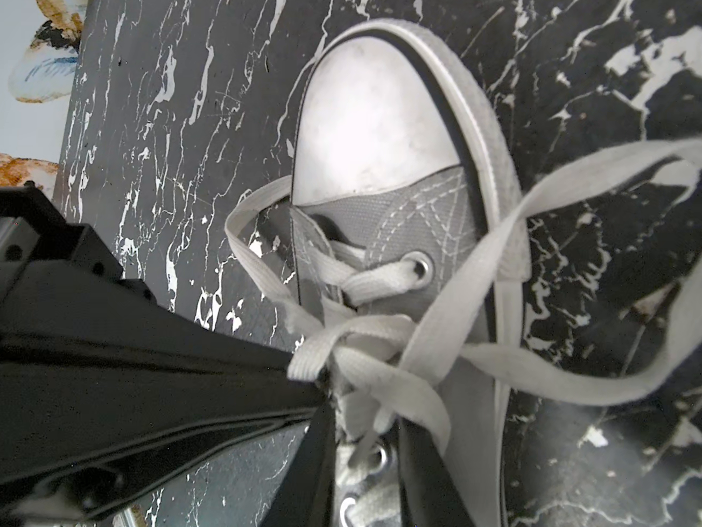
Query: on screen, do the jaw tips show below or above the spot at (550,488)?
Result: Above.
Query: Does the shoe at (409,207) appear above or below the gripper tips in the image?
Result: Above.
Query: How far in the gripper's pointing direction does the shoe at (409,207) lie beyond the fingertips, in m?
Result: 0.029 metres.
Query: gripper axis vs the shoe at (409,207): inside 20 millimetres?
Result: No.
